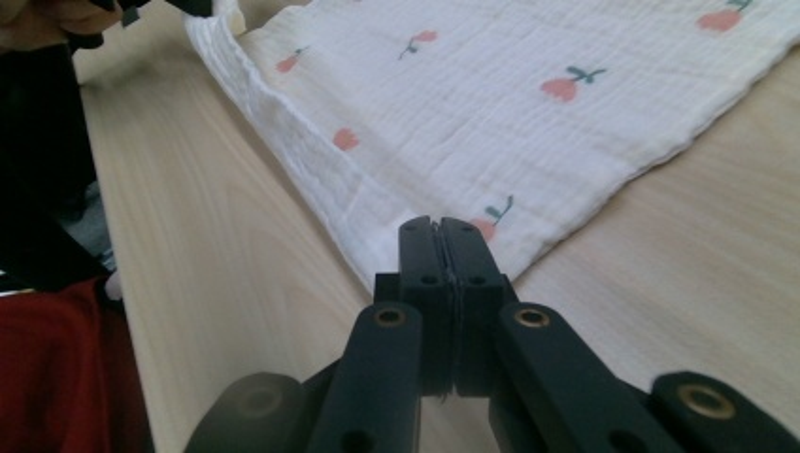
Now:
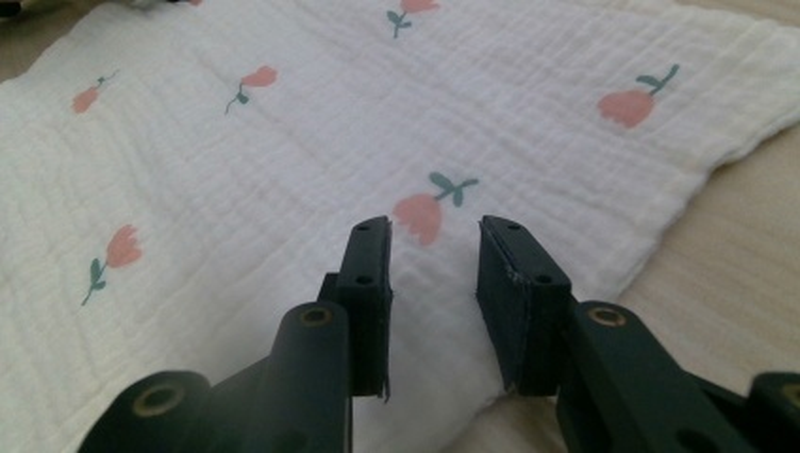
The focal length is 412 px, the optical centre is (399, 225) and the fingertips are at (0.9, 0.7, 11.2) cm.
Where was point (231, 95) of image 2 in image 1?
[402, 49]
